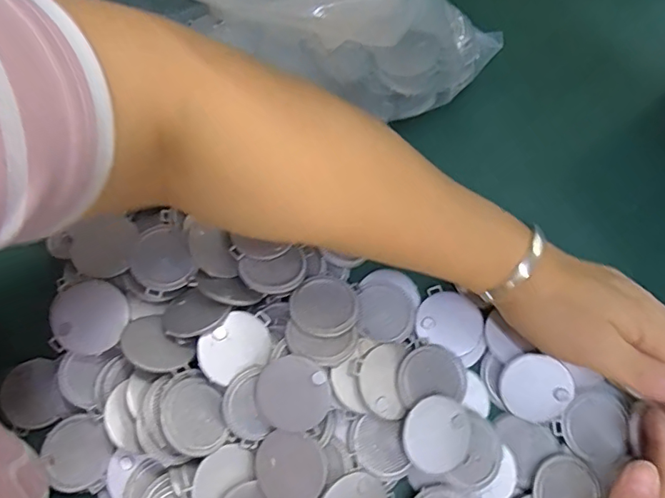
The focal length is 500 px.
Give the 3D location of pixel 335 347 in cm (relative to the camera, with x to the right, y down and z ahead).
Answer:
(0.1, 5.5, 27.9)

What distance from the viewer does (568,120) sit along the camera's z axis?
1.192 ft

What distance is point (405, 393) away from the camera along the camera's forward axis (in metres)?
0.283

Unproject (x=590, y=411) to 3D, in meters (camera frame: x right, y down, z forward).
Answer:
(0.153, 0.097, 0.301)

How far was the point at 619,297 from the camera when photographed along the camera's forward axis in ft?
0.842

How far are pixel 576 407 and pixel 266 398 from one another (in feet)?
0.602

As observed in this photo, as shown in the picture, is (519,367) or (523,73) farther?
(523,73)

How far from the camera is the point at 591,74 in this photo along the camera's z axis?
377mm

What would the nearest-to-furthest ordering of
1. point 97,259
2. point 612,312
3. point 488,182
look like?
point 612,312 < point 97,259 < point 488,182

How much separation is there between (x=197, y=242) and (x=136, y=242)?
3.6 centimetres

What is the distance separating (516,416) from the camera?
0.995 feet

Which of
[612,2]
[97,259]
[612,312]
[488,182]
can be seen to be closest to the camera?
[612,312]

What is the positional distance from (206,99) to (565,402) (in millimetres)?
260

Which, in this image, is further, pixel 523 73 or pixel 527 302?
pixel 523 73

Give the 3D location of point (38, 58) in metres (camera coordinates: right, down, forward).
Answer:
(-0.087, -0.056, 0.145)

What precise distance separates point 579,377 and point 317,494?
17.2 cm

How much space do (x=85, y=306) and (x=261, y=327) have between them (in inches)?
3.91

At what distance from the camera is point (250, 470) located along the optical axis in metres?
0.277

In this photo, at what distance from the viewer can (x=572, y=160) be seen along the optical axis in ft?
1.160

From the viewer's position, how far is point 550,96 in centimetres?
36.8

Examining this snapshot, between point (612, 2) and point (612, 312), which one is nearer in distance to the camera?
point (612, 312)

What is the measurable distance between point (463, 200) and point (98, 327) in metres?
0.208

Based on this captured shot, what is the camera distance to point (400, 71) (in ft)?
1.109
